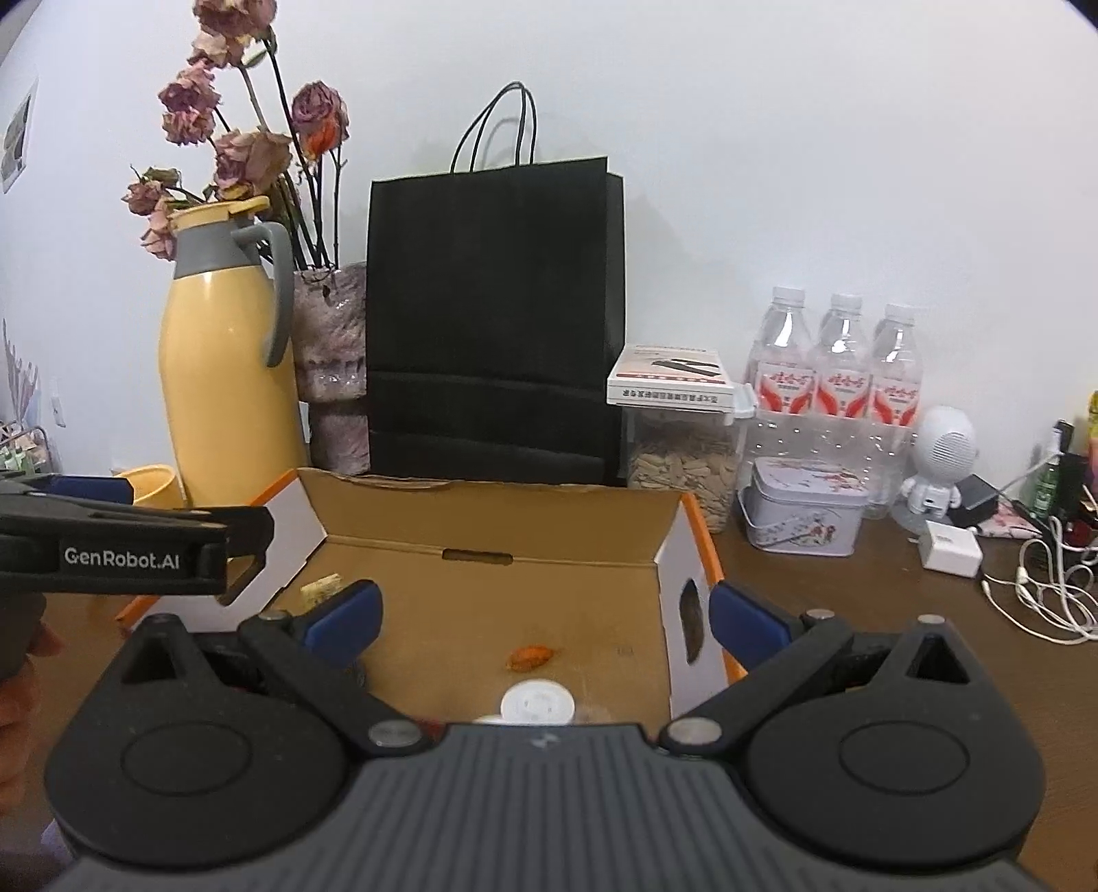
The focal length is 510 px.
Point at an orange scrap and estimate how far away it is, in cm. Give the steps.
Position in the image: (532, 658)
Endpoints: (507, 664), (554, 652)
Apparent size = √((554 - 507)² + (664 - 652)²) = 49 px
Real size ≈ 3.0 cm
Distance = focal length · real size / apparent size = 510 · 3.0 / 49 = 31.2 cm
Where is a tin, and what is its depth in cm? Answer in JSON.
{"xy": [800, 508], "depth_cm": 40.3}
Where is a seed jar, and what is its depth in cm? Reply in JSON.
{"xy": [680, 467], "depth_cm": 44.0}
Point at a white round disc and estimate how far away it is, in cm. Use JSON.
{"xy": [538, 704], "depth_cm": 26.2}
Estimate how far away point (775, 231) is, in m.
0.45
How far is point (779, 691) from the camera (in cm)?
6.4
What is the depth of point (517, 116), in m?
0.47
